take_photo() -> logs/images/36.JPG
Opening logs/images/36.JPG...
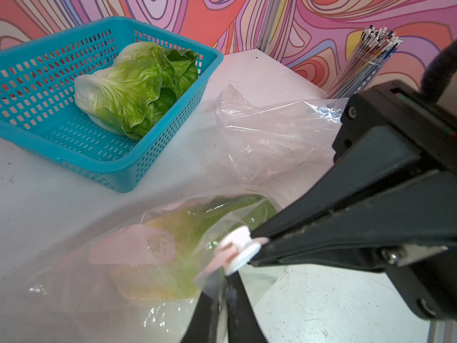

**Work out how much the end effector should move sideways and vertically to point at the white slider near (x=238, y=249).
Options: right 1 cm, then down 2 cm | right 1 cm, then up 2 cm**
right 1 cm, then up 2 cm

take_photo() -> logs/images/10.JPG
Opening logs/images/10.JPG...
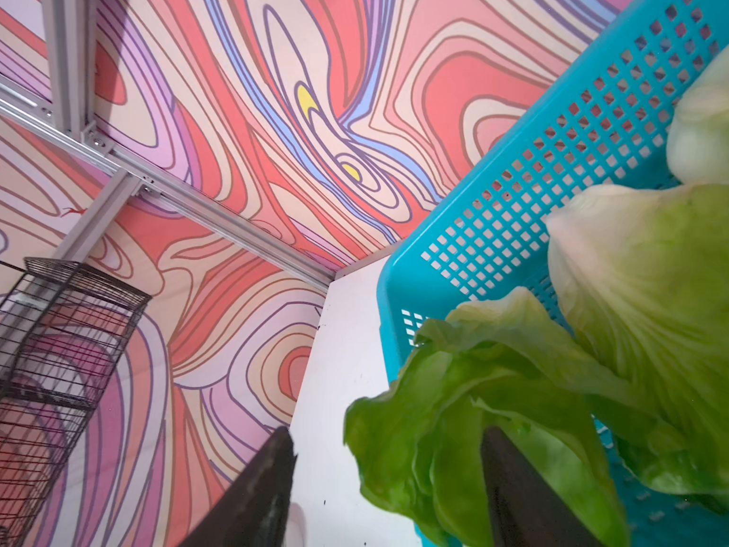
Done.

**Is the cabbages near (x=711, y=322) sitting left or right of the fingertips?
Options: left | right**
right

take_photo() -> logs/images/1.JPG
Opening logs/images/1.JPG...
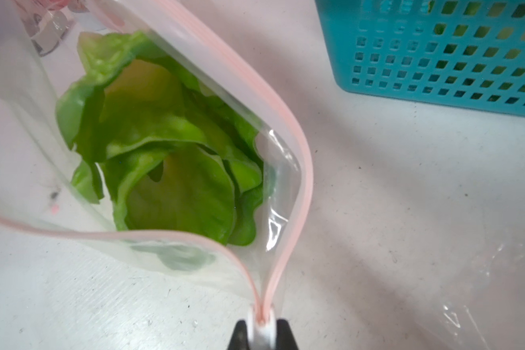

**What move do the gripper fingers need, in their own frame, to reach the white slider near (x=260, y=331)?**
left 0 cm, then up 1 cm, then back 0 cm

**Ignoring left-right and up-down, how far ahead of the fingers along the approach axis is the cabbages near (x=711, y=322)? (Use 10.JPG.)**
3 cm

